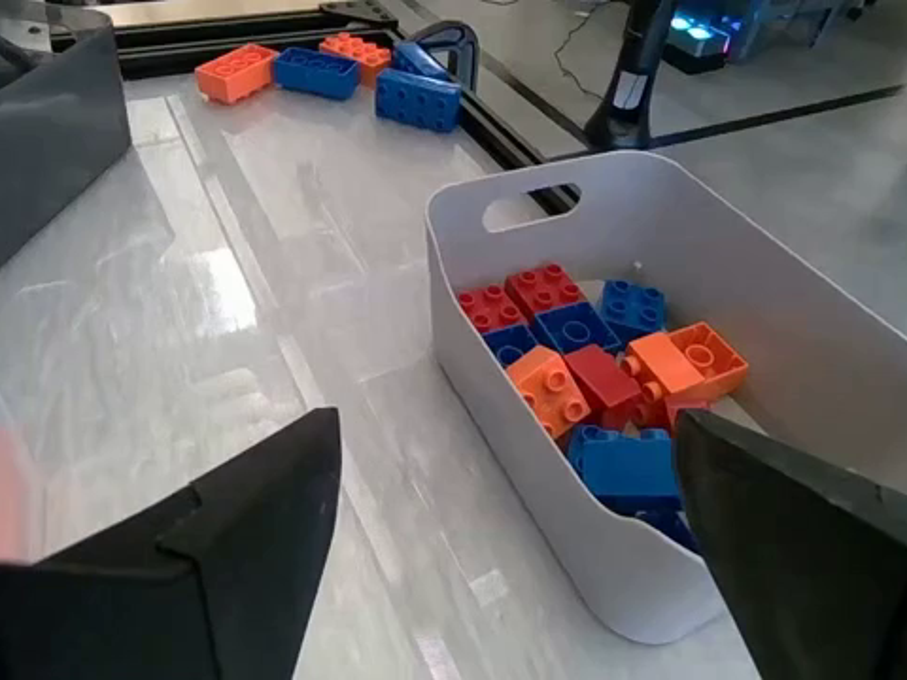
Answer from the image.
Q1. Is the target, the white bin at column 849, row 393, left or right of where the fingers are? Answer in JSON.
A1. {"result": "right"}

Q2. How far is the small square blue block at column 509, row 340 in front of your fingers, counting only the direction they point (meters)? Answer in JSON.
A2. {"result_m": 0.17}

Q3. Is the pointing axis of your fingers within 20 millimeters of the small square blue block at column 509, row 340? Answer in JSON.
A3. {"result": false}

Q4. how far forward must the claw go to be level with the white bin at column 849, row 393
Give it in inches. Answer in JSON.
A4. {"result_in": 5}

